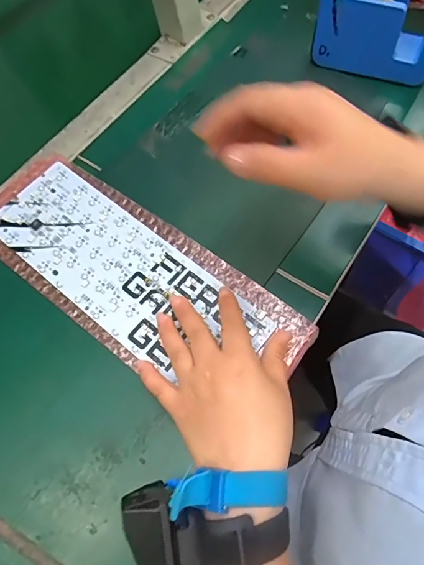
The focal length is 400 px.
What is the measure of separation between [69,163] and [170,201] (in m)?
0.11

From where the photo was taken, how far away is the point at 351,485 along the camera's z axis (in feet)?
0.80

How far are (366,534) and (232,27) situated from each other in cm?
55.9

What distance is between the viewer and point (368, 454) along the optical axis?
242mm

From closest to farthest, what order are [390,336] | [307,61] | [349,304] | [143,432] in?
[143,432] < [307,61] < [390,336] < [349,304]

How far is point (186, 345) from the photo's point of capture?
0.32 metres

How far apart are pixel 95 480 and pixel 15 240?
0.23 meters

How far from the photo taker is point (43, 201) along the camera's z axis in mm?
414

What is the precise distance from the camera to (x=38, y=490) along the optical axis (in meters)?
0.32

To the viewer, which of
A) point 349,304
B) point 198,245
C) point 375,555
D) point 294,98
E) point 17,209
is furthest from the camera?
point 349,304

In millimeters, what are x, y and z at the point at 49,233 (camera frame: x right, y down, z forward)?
(-150, -46, 401)

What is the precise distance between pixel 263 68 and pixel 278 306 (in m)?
0.31

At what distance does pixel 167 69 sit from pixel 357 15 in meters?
0.22

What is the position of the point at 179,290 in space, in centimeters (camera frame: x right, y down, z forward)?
(-2.6, 0.7, 35.8)

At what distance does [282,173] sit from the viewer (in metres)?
0.24

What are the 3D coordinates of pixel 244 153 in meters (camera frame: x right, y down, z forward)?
(0.021, -0.079, 0.245)

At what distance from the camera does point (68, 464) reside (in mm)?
320

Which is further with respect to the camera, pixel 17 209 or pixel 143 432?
pixel 17 209

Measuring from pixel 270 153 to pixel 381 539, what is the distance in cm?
21.7

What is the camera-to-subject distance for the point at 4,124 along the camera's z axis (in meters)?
0.91

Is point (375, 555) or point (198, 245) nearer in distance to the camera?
point (375, 555)

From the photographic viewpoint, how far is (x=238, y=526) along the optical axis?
0.23 metres

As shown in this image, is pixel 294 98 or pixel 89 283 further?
pixel 89 283
